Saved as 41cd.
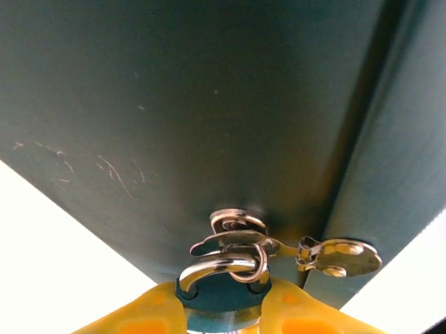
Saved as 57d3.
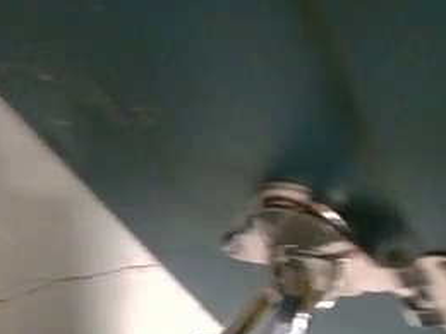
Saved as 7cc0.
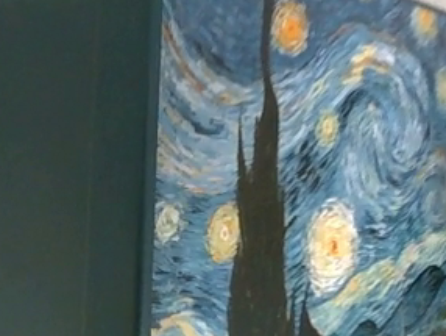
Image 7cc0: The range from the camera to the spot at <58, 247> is 12.7 cm.
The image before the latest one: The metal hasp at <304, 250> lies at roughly 7.7 cm from the camera.
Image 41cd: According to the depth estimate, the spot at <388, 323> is 58.1 cm from the camera.
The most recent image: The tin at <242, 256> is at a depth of 12.7 cm.
